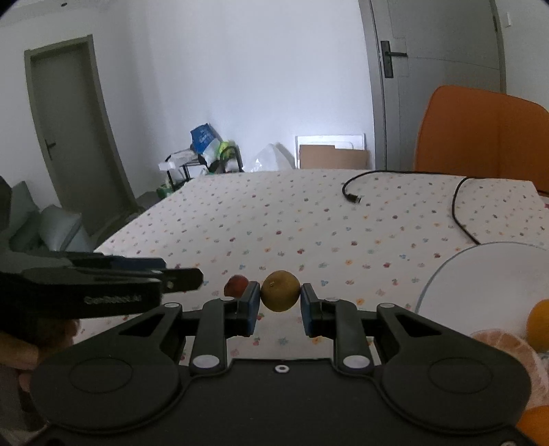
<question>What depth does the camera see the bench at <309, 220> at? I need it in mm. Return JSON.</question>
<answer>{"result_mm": 316}</answer>
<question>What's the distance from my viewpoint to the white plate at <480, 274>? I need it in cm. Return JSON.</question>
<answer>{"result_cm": 15.6}</answer>
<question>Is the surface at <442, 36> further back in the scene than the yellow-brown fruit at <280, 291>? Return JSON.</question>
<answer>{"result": true}</answer>
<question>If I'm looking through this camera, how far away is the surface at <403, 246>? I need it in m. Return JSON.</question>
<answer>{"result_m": 0.242}</answer>
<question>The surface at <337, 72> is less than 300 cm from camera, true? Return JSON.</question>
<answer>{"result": true}</answer>
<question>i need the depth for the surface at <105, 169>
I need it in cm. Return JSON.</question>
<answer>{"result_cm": 207.7}</answer>
